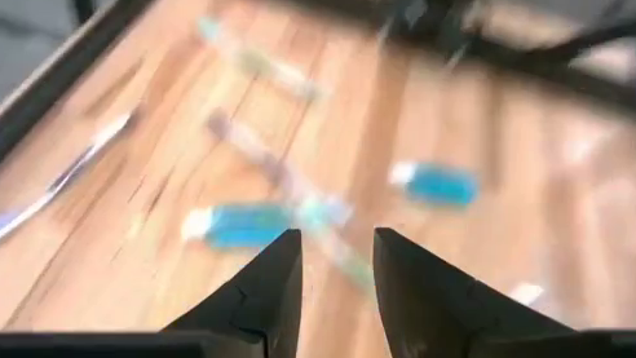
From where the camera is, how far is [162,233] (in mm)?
371

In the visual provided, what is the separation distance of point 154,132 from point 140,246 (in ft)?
0.421

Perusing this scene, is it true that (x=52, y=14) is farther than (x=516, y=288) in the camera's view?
Yes

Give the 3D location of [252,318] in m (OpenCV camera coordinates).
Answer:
(-0.010, 0.020, 0.061)

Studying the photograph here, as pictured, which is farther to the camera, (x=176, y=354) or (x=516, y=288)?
(x=516, y=288)

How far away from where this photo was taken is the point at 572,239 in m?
0.464

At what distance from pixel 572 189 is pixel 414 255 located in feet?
1.659

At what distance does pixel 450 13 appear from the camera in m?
0.558

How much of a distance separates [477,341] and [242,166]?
1.268 feet

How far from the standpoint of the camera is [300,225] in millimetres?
404

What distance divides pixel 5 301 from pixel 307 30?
0.459 meters

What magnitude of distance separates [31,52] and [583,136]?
5.882ft

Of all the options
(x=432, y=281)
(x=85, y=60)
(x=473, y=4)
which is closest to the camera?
(x=432, y=281)

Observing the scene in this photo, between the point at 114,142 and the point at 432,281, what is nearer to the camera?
the point at 432,281

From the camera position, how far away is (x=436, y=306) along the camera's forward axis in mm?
69

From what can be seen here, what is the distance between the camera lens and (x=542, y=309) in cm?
40.8

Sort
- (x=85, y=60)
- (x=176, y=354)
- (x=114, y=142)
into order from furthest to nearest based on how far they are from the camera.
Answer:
(x=85, y=60) > (x=114, y=142) > (x=176, y=354)

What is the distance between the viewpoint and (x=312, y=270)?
1.251ft

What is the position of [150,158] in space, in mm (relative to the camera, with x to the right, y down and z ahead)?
(-167, -21, 411)

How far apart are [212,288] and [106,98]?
243 millimetres

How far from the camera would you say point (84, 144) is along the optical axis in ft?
1.323

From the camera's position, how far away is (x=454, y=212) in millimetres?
452

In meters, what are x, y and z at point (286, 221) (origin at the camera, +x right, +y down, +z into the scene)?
(-0.031, 0.041, 0.404)
